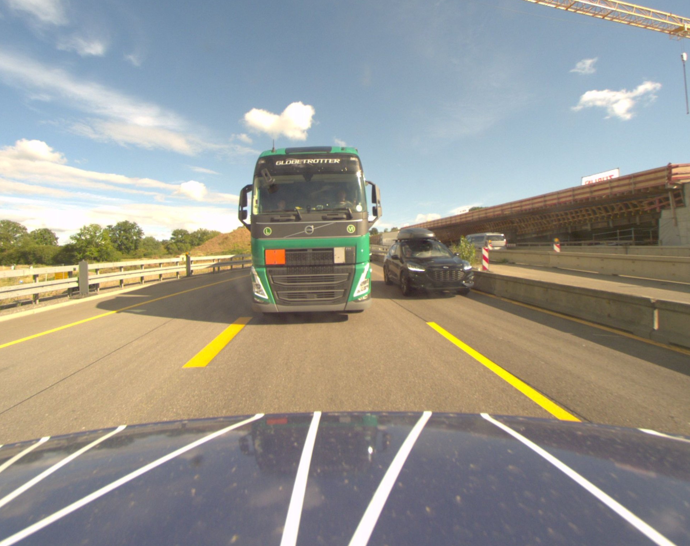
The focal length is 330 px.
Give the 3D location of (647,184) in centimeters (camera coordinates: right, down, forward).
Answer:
(2147, -641, 2486)

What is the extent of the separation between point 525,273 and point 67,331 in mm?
17225

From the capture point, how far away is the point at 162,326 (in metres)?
6.98

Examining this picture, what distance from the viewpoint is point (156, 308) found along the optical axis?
922 centimetres

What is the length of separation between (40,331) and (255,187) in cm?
575

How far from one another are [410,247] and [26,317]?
1112cm

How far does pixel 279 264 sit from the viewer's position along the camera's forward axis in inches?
242

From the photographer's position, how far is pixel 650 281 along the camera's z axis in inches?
463

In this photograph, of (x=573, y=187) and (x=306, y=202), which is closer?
(x=306, y=202)

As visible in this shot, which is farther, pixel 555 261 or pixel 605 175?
pixel 605 175

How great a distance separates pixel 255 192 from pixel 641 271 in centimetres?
1341

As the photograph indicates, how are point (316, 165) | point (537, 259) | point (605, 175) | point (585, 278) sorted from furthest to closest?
point (605, 175) > point (537, 259) > point (585, 278) > point (316, 165)

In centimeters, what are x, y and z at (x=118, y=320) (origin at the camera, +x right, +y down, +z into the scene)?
(-560, 117, 764)

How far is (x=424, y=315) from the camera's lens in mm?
7725

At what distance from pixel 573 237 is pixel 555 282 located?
2911cm

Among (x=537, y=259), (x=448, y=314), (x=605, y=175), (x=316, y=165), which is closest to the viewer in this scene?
(x=316, y=165)

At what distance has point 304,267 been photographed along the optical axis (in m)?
6.21

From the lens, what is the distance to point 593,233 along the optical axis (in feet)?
119

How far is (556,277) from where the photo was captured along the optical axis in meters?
14.1

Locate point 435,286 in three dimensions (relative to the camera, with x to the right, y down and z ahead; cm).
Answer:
(246, 35, 939)

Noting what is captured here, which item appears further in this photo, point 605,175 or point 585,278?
point 605,175

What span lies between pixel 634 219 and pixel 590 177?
471 cm

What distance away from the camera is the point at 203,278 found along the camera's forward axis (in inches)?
705
